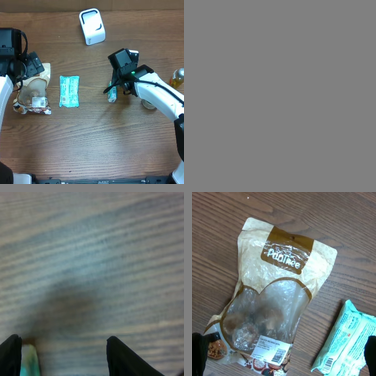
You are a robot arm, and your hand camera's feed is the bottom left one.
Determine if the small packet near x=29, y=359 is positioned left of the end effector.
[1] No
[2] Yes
2
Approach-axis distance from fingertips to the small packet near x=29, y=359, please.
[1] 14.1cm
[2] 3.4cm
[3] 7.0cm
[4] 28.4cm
2
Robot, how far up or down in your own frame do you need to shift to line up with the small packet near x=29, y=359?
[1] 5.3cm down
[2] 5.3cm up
1
